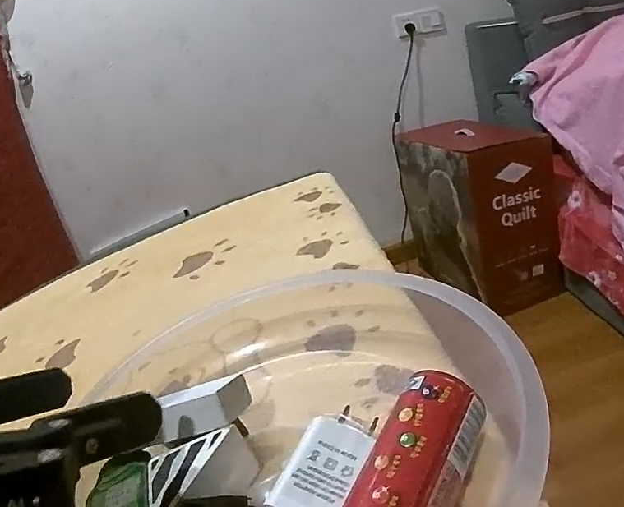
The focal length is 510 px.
What is the Euclidean distance between the spot at (200, 99) and the spot at (588, 503)? In centimeters, please. Answer: 163.7 cm
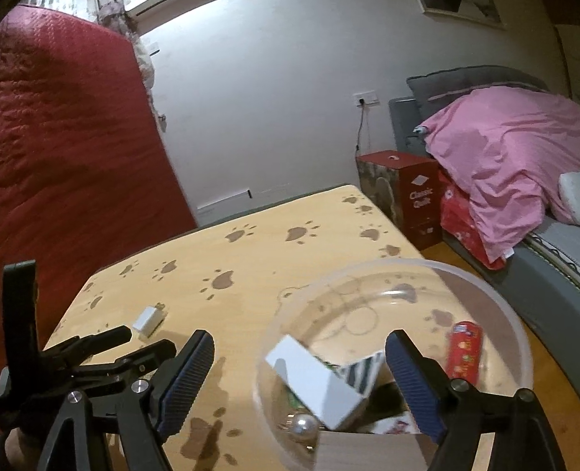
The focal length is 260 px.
What is the Euclidean distance between the spot at (152, 250) and the spot at (121, 101)? In centimeters, please. Answer: 104.3 cm
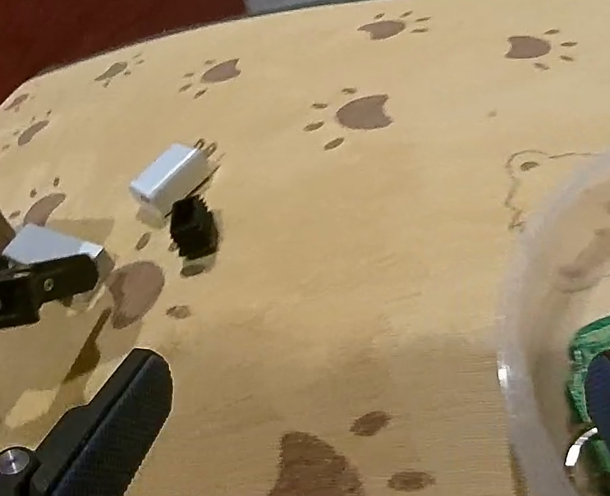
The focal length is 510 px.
What is the Euclidean distance between the spot at (293, 282) and the spot at (354, 283)? In centimeters, please. Answer: 2.9 cm
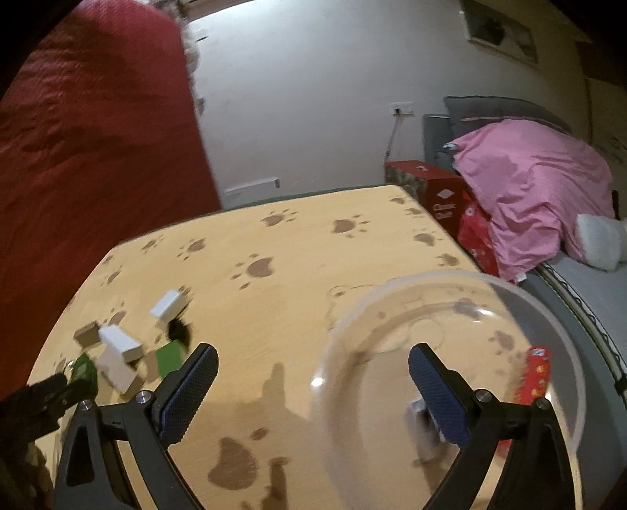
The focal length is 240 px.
What is the Euclidean distance between the spot at (289, 232) and the spot at (431, 433)? In centimeters, please. Answer: 32.5 cm
